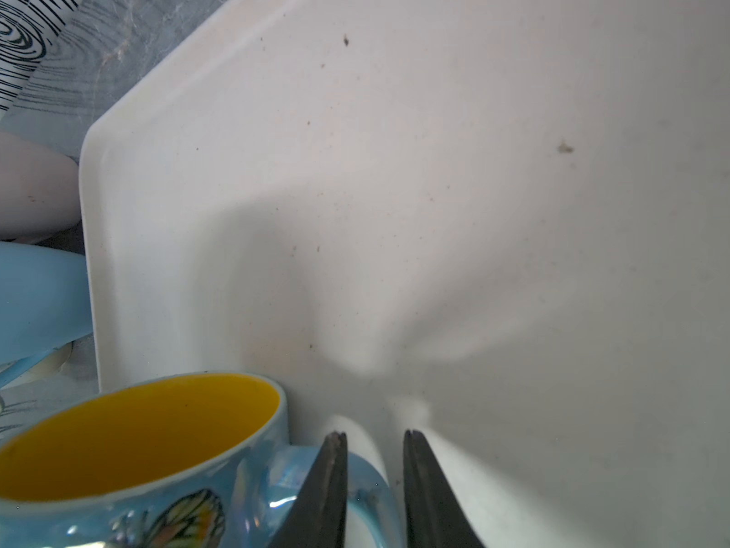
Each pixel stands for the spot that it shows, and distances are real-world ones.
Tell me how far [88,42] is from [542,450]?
0.366 metres

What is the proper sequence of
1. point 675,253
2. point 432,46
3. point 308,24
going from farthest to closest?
point 308,24 → point 432,46 → point 675,253

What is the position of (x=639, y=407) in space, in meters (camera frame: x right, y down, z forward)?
(0.066, 0.030, 0.071)

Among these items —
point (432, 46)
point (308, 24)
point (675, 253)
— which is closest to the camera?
point (675, 253)

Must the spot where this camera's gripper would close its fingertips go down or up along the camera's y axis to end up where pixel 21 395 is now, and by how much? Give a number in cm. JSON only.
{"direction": "down", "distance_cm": 9.3}

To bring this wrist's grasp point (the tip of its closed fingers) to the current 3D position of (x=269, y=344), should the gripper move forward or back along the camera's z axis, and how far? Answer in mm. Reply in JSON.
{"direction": "forward", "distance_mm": 46}

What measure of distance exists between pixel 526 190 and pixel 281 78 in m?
0.105

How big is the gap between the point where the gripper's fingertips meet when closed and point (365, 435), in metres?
0.022

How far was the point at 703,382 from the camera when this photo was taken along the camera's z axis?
0.065 m

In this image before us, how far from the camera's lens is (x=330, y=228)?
0.385ft

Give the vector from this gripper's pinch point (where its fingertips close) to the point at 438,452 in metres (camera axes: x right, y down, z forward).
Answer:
(0.022, 0.005, 0.006)

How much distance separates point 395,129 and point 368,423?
9.8 centimetres

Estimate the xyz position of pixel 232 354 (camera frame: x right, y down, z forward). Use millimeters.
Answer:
(-67, 38, 156)

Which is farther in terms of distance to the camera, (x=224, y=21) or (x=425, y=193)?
(x=224, y=21)

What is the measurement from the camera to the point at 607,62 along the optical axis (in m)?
0.070

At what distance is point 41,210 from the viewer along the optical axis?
234mm

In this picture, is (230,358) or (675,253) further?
(230,358)

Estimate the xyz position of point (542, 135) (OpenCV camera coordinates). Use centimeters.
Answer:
(4.6, -3.4, 7.8)

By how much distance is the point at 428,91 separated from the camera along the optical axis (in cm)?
9.3

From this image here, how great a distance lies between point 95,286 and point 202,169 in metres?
0.134

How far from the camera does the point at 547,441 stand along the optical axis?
0.083 metres

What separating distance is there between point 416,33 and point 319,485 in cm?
12.1

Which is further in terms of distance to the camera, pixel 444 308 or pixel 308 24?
pixel 308 24

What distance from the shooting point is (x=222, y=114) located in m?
0.148

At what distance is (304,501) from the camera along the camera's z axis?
0.216 ft

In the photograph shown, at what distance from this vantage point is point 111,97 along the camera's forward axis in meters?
0.221

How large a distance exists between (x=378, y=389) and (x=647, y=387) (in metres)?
0.076
